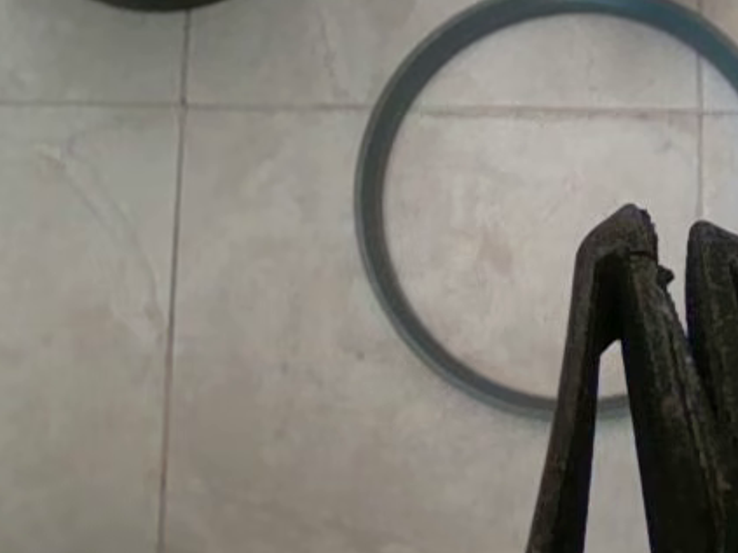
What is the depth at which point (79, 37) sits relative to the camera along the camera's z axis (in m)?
0.705

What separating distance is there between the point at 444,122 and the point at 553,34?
83mm

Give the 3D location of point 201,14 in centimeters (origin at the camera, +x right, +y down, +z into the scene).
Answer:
(-9.4, -15.4, 69.6)

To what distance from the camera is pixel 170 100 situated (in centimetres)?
69.1

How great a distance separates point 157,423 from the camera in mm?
670

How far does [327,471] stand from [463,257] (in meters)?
0.144

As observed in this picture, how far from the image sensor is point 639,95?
25.22 inches

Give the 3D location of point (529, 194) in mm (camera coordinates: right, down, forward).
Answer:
(94, -47, 648)

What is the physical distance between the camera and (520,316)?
2.103ft

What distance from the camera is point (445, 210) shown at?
0.655 m

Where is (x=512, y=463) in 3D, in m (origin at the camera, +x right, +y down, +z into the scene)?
(0.082, 0.106, 0.632)

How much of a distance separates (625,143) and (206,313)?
0.260 meters

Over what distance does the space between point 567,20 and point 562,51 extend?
0.063ft

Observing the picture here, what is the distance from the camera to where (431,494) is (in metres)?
0.638

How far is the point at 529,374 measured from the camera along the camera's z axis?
637 millimetres

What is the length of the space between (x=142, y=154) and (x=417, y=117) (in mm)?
161

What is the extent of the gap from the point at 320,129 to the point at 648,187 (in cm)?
19.4

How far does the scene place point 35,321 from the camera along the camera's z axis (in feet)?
2.264
